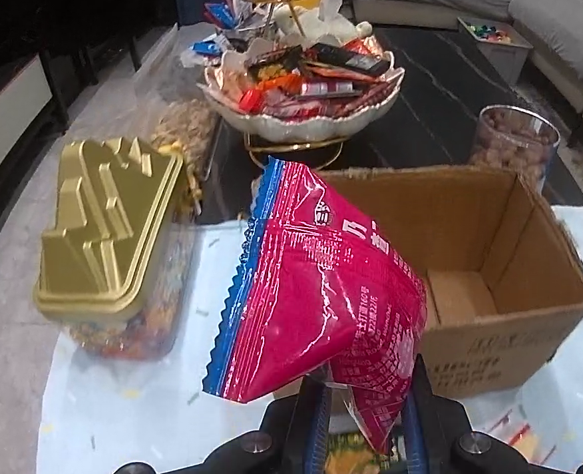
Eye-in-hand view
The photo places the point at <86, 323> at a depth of 338 mm.
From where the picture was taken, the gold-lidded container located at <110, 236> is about 335 mm away.
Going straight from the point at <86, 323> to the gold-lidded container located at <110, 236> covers 83 mm.
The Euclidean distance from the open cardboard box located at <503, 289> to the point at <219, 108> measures 404 mm.
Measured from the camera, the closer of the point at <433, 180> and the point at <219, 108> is the point at <433, 180>.
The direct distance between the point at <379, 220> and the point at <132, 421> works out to 302 mm.
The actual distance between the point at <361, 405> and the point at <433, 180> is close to 267 mm.
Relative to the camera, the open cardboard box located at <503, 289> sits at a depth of 367 mm.
